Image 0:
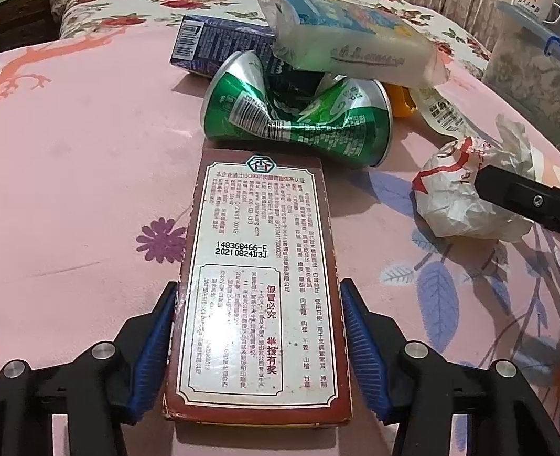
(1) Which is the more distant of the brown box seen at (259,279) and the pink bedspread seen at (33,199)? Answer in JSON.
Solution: {"estimate": "pink bedspread"}
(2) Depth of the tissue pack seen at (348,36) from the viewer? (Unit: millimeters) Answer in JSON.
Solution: {"estimate_mm": 155}
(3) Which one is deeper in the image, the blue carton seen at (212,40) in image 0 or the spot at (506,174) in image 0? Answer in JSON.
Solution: {"estimate": "blue carton seen at (212,40) in image 0"}
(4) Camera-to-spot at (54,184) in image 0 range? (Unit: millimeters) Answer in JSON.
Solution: {"estimate_mm": 152}
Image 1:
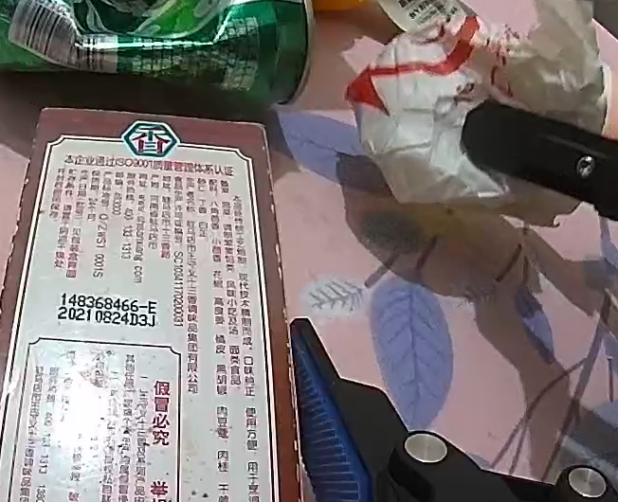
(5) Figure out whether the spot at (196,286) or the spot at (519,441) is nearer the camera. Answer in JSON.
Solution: {"estimate": "spot at (196,286)"}
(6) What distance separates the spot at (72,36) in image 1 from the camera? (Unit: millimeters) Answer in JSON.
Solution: {"estimate_mm": 132}
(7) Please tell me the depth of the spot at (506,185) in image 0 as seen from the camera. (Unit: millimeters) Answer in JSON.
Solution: {"estimate_mm": 130}
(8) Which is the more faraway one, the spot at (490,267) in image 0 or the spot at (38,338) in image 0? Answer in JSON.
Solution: {"estimate": "spot at (490,267) in image 0"}
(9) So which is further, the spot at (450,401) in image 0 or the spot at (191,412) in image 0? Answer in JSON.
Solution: {"estimate": "spot at (191,412) in image 0"}
